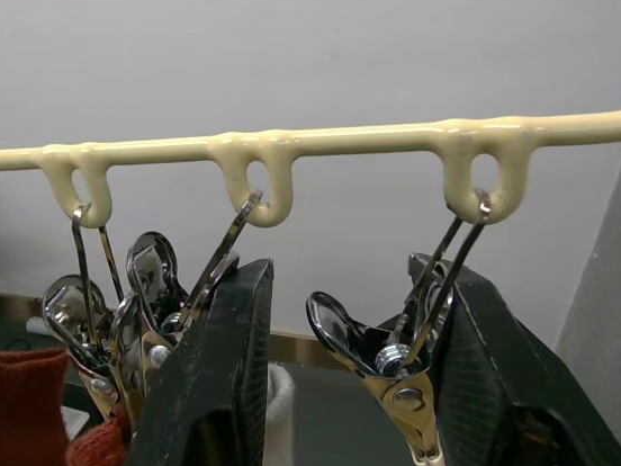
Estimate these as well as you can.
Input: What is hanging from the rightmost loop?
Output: A shiny metal clip is hanging from it.
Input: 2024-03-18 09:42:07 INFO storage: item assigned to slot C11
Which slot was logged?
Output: Slot C11
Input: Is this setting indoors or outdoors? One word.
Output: Indoors
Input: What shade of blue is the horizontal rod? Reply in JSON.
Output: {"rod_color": "cream", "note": "The rod is not blue."}
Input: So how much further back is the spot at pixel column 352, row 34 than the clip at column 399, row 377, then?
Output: 64.7 centimeters
